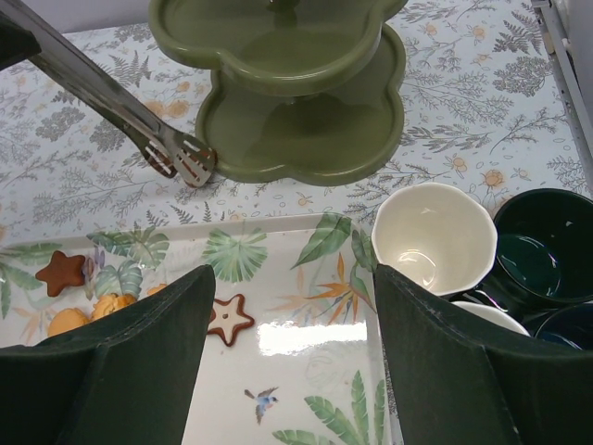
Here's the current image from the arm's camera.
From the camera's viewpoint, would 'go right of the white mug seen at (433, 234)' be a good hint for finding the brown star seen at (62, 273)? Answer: no
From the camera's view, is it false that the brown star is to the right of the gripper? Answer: yes
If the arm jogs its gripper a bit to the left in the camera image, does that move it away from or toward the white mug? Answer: away from
